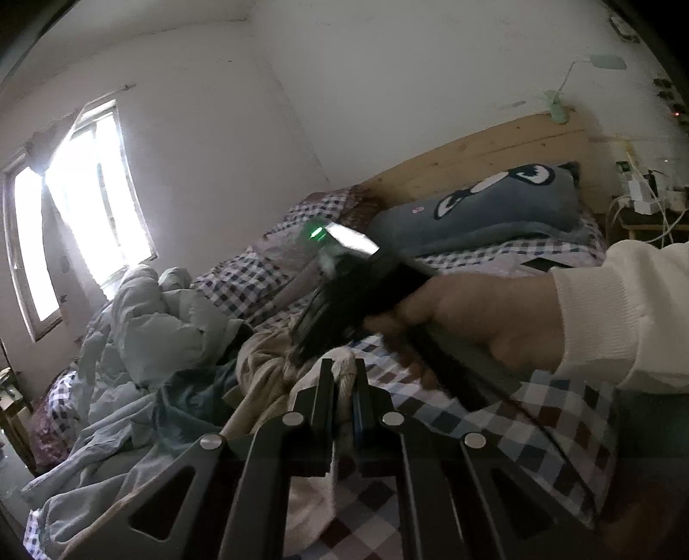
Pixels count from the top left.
* **point (x=402, y=175) observed depth (m):** 1.126
* **camera-to-point (x=135, y=158) distance (m):** 1.040
* **camera depth of point (x=339, y=91) (m):** 1.175
* **measured depth of point (x=127, y=275) (m):** 0.690
* **less depth (point (x=194, y=245) vs point (x=272, y=87)):** point (x=194, y=245)
* **line length point (x=135, y=158) to point (x=402, y=175) (m):** 1.486
* **point (x=312, y=207) distance from viewpoint (m):** 1.154
